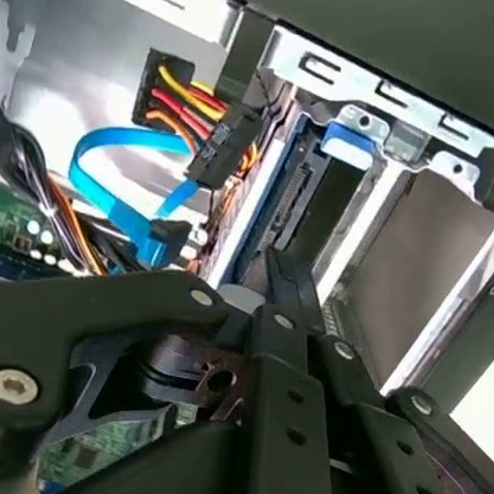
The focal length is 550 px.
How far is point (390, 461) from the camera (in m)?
0.092
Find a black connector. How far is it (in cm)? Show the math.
Location: (220, 157)
Edge pixels: (202, 184), (251, 110)
Size in pixels = sqrt((251 - 202)^2 + (184 - 110)^2) = 89 px
Physical size ≈ 2.4 cm
Depth = focal length * physical size / size in pixels = 550 * 2.4 / 89 = 14.8 cm
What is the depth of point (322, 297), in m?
0.209
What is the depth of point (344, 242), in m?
0.199
